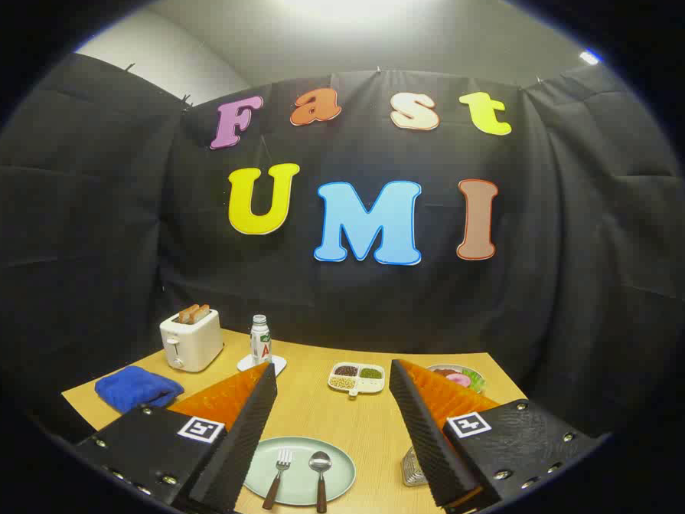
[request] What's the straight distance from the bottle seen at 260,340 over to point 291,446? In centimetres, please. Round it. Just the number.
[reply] 37
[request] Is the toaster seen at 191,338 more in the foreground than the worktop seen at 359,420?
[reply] no
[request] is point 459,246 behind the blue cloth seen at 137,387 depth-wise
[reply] yes
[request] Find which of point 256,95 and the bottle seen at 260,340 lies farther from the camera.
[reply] point 256,95
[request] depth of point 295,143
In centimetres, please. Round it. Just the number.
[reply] 90
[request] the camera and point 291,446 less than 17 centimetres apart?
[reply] no
